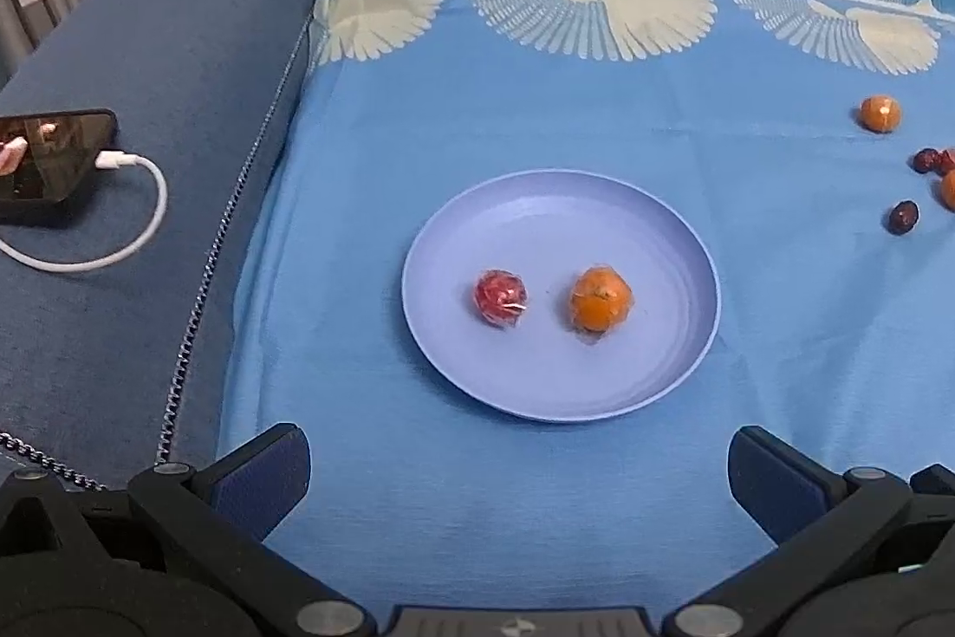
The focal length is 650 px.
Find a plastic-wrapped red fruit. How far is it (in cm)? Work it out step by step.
Location: (501, 300)
Endpoints: (500, 270), (500, 326)
Apparent size = 326 − 270 = 56 px
True size ≈ 3.4 cm
Distance = focal length × true size ÷ apparent size = 650 × 3.4 ÷ 56 = 39.5 cm
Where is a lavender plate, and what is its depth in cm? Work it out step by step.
Location: (544, 225)
Endpoints: (402, 296), (720, 296)
Apparent size = 720 − 402 = 318 px
True size ≈ 20.2 cm
Distance = focal length × true size ÷ apparent size = 650 × 20.2 ÷ 318 = 41.3 cm
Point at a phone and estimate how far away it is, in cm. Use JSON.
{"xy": [20, 166], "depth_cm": 26.0}
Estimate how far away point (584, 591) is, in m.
0.307
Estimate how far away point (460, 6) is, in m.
0.655
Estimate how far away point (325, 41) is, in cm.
62.2
